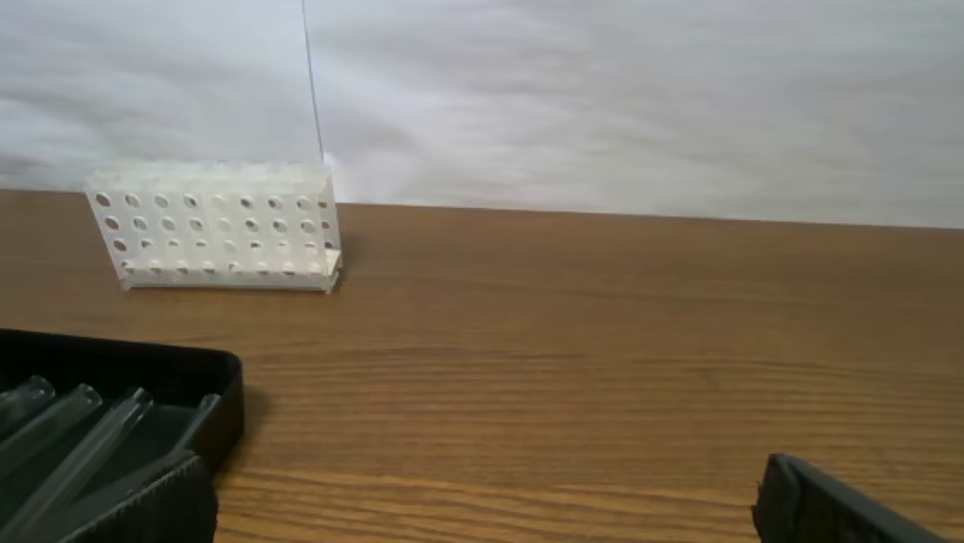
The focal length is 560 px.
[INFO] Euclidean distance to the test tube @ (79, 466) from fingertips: 11.9 inches.
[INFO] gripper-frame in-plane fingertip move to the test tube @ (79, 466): 8.7 inches left / 5.6 inches down.
